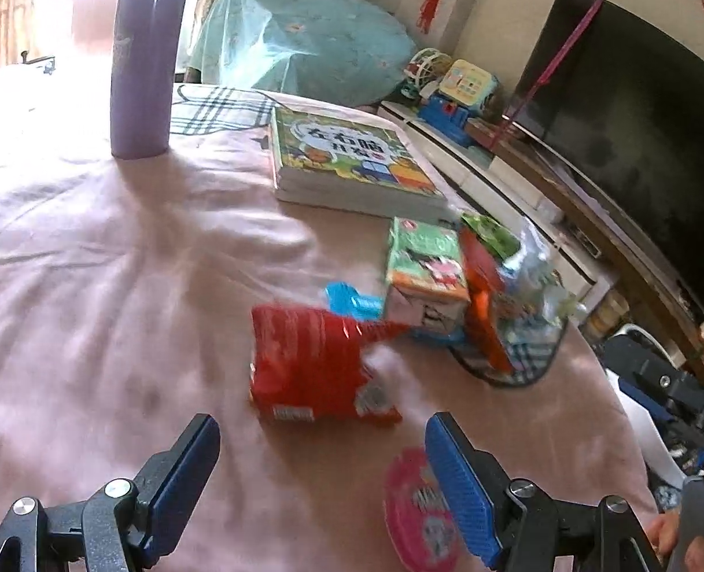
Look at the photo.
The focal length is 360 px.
Estimate how far from the lens the spot at (x=26, y=462) is.
Answer: 93 millimeters
whats closer to the camera the spot at (x=142, y=339) or the spot at (x=159, y=518)
Answer: The spot at (x=159, y=518)
Tell me the distance from the camera to the spot at (x=299, y=25).
Answer: 1297 millimeters
What's the range from the camera to the spot at (x=39, y=143)?
Answer: 260 millimeters
